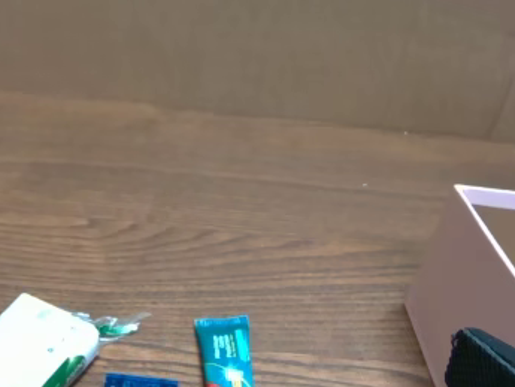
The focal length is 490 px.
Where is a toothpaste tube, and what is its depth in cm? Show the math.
Position in the image: (221, 333)
Edges: (205, 381), (252, 377)
Size in pixels = √((252 - 205)² + (381 - 377)²) = 47 px
Actual size ≈ 2.6 cm
Depth = focal length · actual size / size in pixels = 490 · 2.6 / 47 = 27.1 cm
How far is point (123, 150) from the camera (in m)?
0.507
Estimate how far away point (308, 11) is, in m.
0.552
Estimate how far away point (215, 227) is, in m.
0.408
